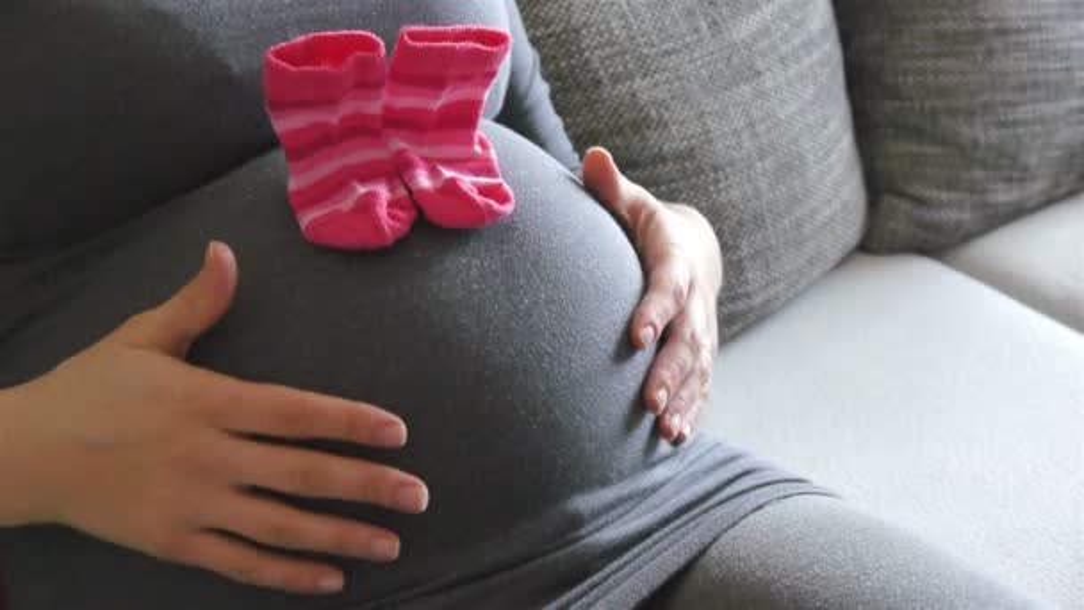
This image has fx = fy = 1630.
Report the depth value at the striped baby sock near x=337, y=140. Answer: about 68.0 centimetres
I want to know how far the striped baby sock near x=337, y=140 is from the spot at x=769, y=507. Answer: about 24.2 centimetres
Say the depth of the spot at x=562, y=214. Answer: about 70.7 centimetres
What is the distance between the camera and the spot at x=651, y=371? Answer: about 70.7 centimetres
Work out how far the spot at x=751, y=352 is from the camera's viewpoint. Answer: about 100.2 centimetres
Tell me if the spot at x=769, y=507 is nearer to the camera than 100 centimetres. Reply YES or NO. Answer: YES
